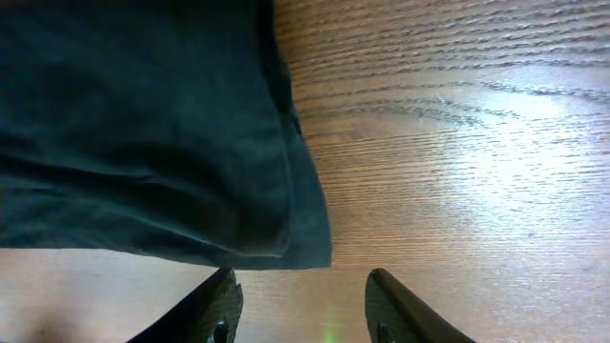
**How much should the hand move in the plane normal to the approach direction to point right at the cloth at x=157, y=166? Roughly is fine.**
left 3 inches, then up 0 inches

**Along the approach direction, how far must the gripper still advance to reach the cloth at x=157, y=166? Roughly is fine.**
approximately 3 inches

